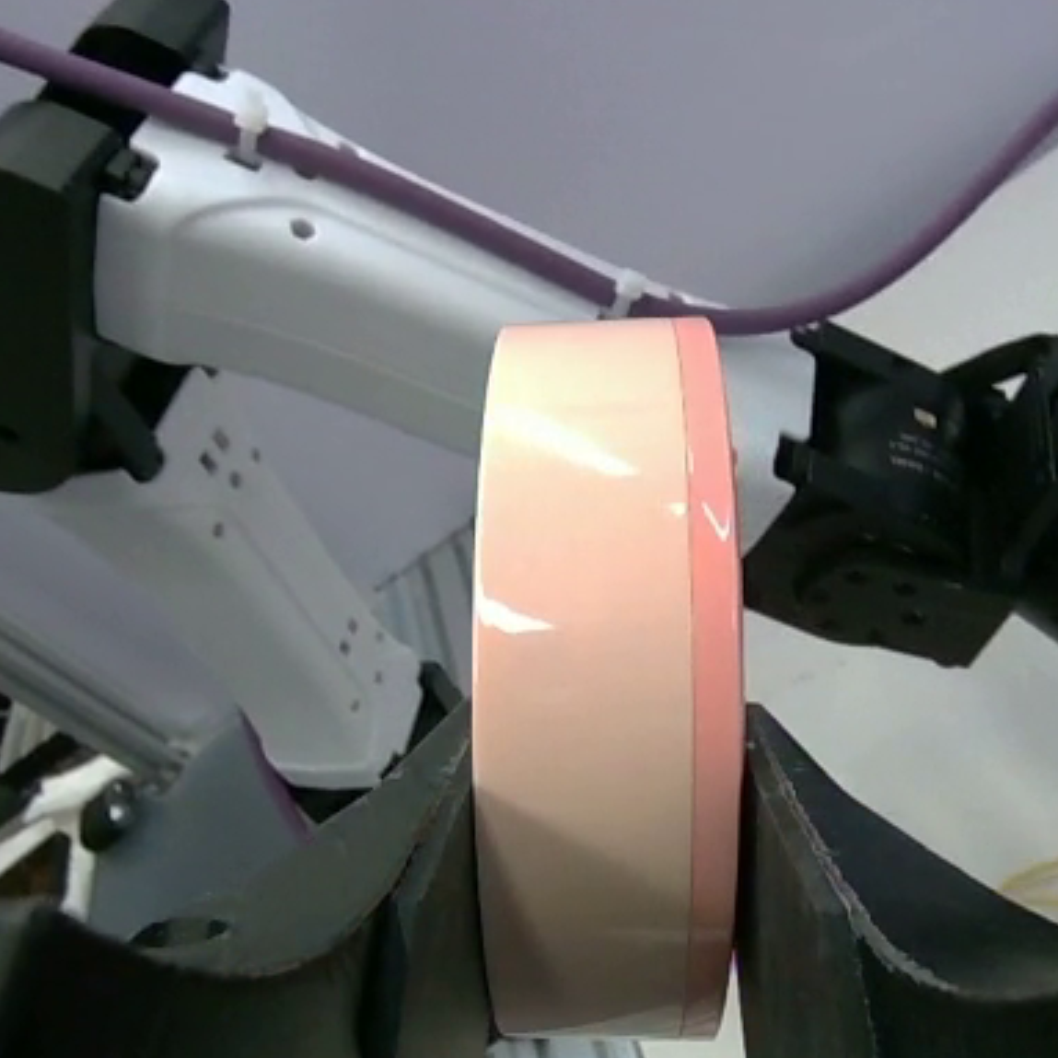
Query: how wide the pale-pink round disc socket is? Use inches.
Result: about 1.0 inches
Query: The pale-pink round disc socket — how long is it? Use inches.
Result: about 3.2 inches
